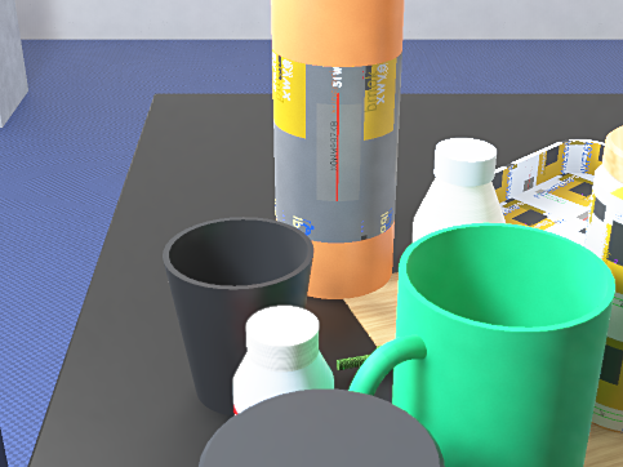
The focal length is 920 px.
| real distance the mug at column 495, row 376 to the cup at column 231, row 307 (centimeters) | 13.8 |
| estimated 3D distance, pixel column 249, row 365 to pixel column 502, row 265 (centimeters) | 13.1 |
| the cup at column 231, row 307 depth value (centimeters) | 43.8 |
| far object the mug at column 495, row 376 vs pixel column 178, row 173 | pixel column 178, row 173 |
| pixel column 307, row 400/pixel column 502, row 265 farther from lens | pixel column 502, row 265 |
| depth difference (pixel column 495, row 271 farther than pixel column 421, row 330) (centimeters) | 6.5 |
